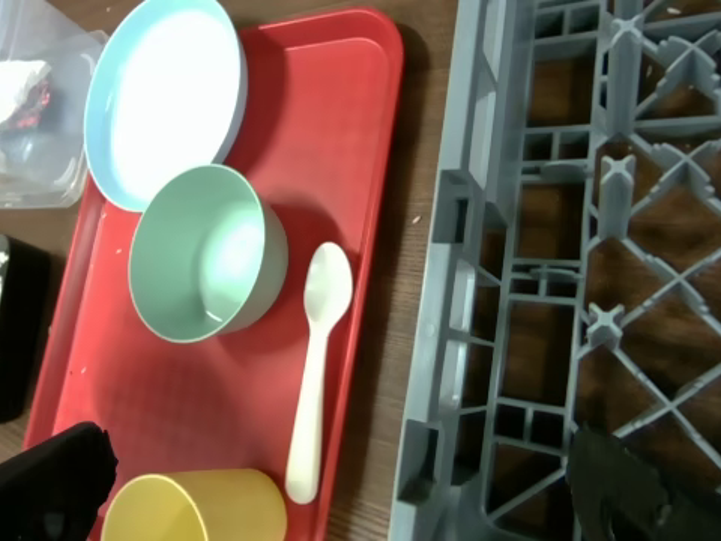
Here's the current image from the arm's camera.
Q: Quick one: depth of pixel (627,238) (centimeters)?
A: about 23.3cm
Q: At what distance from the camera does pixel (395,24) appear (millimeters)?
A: about 335mm
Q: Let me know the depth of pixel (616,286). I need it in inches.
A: about 9.7in
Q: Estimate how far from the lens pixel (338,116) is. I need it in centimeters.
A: about 33.9cm
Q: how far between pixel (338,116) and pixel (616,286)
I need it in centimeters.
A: about 20.5cm
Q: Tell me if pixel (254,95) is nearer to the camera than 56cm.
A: yes
